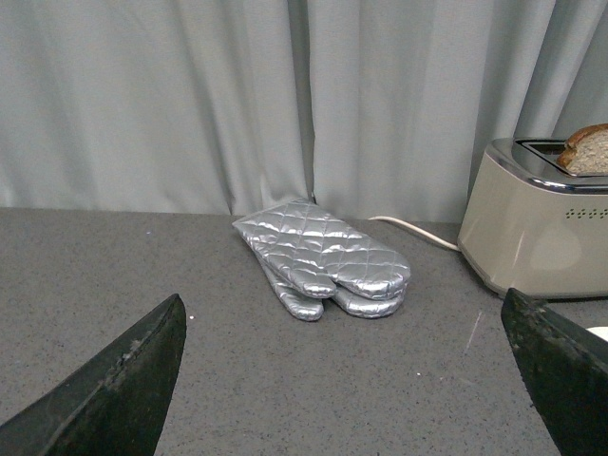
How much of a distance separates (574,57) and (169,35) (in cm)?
57.3

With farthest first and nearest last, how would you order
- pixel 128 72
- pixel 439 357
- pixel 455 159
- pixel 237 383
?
pixel 455 159
pixel 128 72
pixel 439 357
pixel 237 383

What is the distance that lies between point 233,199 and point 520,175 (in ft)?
1.49

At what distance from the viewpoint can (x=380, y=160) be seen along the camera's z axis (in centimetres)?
63.6

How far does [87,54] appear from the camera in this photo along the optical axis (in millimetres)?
552

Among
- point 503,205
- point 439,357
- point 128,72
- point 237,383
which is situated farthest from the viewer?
point 128,72

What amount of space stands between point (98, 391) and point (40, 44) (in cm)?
67.0

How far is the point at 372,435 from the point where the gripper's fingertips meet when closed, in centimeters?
30.7

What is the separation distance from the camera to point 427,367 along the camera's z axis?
41.9 cm

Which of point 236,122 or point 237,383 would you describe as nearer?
point 237,383

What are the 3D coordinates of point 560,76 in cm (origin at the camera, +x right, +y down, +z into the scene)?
(37.3, -22.8, 54.5)

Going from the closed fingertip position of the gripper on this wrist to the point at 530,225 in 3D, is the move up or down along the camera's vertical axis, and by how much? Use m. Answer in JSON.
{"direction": "up", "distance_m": 0.028}

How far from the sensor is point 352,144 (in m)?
0.61

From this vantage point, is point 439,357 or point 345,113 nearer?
point 439,357

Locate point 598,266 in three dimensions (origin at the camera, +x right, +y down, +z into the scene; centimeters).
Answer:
(36.9, 4.1, 46.9)

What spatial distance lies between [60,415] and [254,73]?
1.828 feet

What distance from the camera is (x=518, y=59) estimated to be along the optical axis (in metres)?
0.53

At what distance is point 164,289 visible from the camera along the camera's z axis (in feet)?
1.70

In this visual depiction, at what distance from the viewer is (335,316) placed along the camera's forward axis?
19.05 inches

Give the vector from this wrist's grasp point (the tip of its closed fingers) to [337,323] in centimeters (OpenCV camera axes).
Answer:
(3.2, 9.4, 37.2)

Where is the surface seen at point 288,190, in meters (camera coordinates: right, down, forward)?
(-0.027, -0.075, 0.661)

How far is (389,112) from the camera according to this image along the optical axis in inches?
23.36

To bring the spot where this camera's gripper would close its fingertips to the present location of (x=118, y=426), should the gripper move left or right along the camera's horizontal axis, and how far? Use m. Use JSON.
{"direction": "left", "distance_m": 0.044}

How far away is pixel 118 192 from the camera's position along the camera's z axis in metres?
0.68

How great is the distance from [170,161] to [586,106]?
0.67 metres

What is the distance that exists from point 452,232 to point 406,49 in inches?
12.16

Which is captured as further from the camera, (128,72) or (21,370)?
(128,72)
